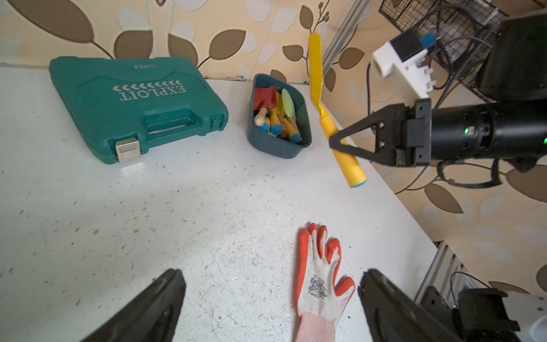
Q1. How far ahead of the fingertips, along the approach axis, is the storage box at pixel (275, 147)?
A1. 367 millimetres ahead.

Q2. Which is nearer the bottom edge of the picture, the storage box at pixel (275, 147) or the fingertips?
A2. The fingertips are closer to the bottom edge than the storage box at pixel (275, 147).

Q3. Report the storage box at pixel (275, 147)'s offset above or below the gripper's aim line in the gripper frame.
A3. The gripper should go 73 millimetres down.

